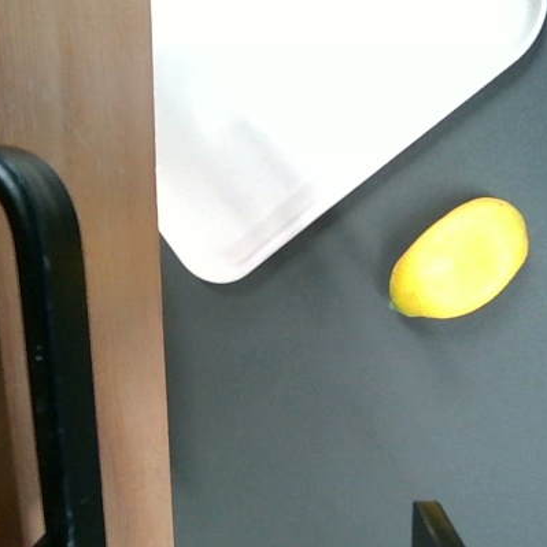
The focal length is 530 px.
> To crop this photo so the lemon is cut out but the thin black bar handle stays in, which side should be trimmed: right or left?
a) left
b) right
b) right
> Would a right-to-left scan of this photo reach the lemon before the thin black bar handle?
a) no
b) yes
b) yes
